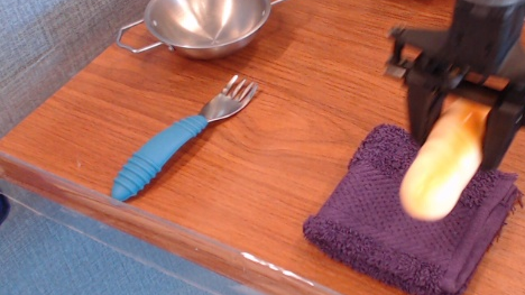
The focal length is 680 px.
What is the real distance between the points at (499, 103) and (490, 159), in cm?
3.7
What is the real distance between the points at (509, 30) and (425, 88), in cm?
5.7
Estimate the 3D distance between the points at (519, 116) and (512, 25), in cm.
4.7
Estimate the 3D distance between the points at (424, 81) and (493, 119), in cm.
4.2
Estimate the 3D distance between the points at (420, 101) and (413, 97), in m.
0.005
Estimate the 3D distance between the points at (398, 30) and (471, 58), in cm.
4.7
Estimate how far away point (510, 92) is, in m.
0.36
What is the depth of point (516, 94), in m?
0.36
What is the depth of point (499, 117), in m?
0.36
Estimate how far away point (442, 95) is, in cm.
40.5
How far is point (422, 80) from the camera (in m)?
0.37
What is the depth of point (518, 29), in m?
0.36
